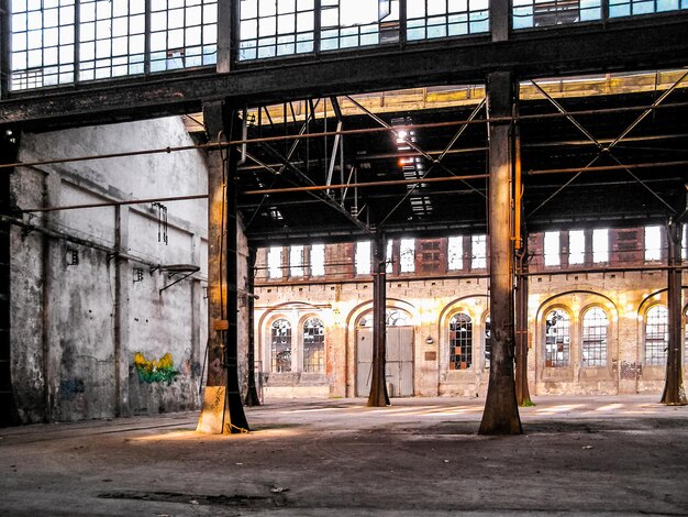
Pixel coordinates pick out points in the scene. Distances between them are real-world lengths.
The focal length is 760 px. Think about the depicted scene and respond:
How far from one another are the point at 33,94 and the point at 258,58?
4.58 meters

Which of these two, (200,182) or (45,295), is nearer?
(45,295)

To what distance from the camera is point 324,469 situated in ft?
23.6

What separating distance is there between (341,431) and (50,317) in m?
6.91

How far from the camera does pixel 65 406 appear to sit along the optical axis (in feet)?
50.5

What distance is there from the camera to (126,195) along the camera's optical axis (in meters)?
18.4

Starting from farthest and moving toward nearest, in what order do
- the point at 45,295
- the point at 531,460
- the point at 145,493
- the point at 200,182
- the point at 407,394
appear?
1. the point at 407,394
2. the point at 200,182
3. the point at 45,295
4. the point at 531,460
5. the point at 145,493

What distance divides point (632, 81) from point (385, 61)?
8.46 meters

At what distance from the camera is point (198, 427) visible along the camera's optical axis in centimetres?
1155

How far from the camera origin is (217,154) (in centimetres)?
1198

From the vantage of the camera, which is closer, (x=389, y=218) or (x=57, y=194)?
(x=57, y=194)

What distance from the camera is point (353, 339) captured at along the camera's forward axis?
1420 inches

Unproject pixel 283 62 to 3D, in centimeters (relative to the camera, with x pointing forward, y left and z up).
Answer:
(1241, 100, 322)

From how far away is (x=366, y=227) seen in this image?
21656 millimetres

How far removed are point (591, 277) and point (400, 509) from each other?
29.8 m

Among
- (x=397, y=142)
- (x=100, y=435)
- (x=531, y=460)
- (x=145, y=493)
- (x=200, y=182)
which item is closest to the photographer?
(x=145, y=493)

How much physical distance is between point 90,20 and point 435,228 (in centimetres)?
1234

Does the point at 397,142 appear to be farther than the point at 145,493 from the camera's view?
Yes

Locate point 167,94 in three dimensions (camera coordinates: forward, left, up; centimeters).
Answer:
(1256, 293, 273)

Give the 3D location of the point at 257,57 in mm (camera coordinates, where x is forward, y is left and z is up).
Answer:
(12742, 1455, 3382)

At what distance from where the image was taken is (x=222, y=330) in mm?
11531

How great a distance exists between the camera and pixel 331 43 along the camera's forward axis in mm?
12547

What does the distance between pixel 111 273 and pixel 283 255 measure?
19.9 m
